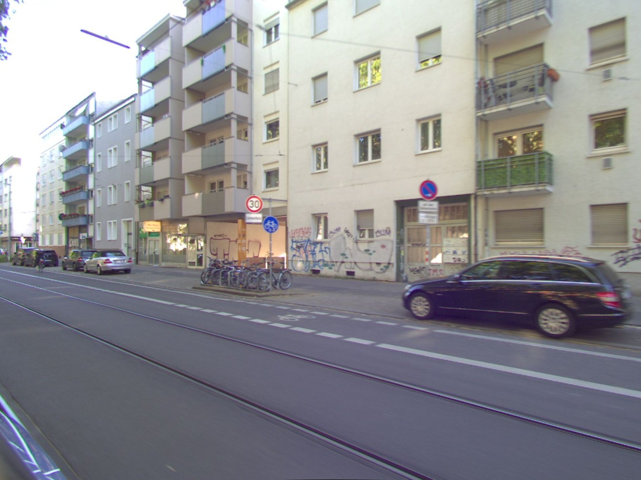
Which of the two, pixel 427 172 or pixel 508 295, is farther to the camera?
pixel 427 172

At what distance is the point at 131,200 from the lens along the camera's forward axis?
1414 inches

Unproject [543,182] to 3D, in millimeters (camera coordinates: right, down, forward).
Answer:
(7017, -1756, 12268)

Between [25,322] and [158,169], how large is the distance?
22.8 meters

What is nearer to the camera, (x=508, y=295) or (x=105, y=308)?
(x=508, y=295)

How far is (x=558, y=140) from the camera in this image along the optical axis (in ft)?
41.5

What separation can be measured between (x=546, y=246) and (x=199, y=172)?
20.7m

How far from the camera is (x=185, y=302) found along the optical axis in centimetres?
1219

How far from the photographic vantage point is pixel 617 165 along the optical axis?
1153cm

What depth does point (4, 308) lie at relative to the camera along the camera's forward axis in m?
10.3

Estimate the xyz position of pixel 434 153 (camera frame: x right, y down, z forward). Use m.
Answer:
(4.47, -3.31, 15.54)

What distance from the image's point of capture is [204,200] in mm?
24843

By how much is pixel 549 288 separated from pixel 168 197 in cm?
2626

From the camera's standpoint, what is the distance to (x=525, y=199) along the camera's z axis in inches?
526

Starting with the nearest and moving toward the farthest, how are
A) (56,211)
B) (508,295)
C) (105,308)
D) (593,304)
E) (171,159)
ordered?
(593,304) → (508,295) → (105,308) → (171,159) → (56,211)

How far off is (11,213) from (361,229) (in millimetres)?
77464

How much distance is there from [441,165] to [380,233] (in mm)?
3842

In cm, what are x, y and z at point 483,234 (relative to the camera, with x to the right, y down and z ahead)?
(595, -21, 1434)

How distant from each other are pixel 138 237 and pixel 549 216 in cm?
3234

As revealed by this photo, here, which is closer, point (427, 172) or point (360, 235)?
point (427, 172)

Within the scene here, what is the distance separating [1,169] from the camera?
82.5m

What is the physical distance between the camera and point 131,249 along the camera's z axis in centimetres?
3577

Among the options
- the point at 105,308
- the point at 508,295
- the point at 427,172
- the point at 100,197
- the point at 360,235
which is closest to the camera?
the point at 508,295
